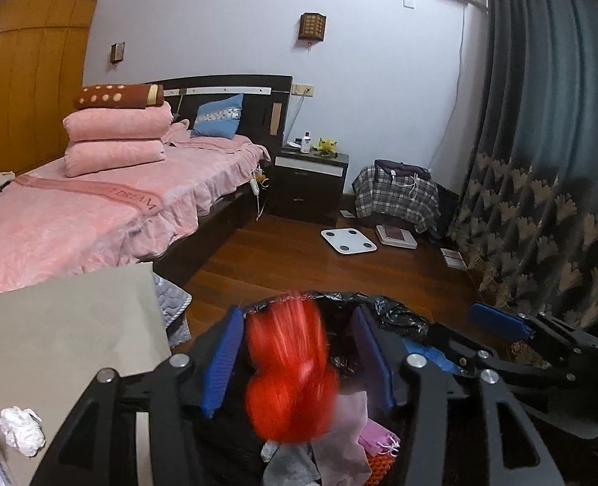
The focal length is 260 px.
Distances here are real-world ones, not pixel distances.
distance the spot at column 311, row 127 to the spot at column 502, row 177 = 142.2 centimetres.
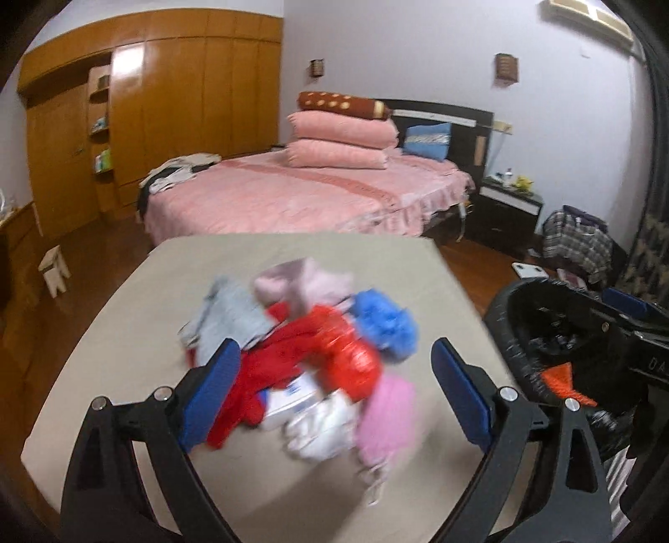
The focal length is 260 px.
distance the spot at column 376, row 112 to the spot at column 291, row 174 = 60.8 centimetres.
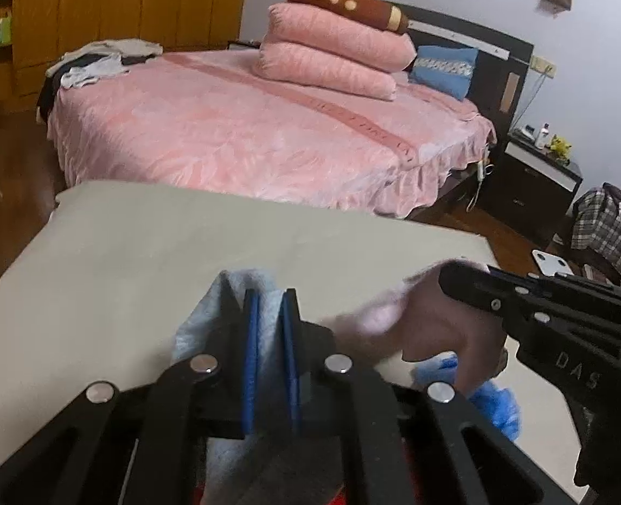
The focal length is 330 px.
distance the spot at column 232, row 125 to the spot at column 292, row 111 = 24.5 centimetres.
